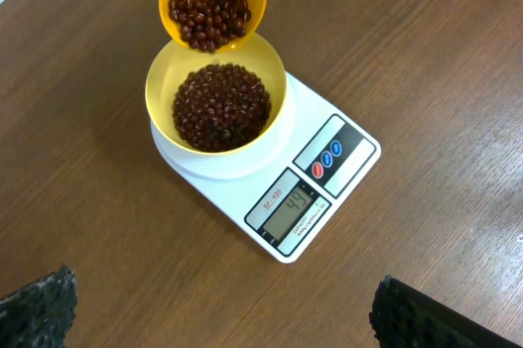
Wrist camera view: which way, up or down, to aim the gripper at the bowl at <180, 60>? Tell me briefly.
Direction: up.

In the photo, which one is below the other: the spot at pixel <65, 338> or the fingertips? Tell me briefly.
In the photo, the spot at pixel <65, 338> is below the fingertips.

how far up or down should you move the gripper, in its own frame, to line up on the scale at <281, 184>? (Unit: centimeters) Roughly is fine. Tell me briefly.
Move the gripper 7 cm down.

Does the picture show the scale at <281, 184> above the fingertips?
Yes.

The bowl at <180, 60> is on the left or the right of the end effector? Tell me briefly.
My answer: left.

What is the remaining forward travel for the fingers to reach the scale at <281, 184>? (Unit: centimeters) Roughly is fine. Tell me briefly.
21 cm along the approach axis.

